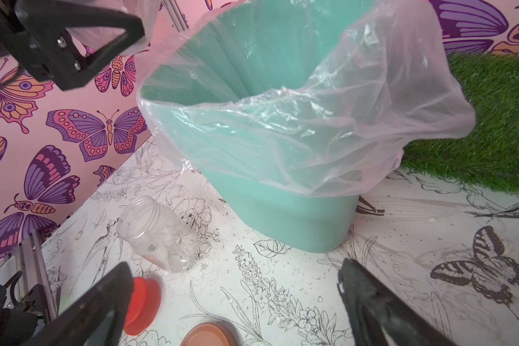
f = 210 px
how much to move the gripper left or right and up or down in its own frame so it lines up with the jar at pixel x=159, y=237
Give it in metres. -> 0.109 metres left, 0.146 metres down
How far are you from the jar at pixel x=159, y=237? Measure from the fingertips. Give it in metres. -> 0.240 metres
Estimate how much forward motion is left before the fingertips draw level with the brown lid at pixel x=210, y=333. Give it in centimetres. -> 8.5 centimetres
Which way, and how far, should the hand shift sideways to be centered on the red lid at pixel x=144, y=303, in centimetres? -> 13.9 centimetres left
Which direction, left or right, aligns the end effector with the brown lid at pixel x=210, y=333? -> left
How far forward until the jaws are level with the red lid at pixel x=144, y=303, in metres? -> 0.131 metres
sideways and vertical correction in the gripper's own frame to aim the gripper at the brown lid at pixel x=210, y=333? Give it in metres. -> 0.034 metres left, 0.228 metres down
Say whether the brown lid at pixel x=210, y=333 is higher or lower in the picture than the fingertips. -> lower
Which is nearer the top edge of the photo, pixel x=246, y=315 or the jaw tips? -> the jaw tips
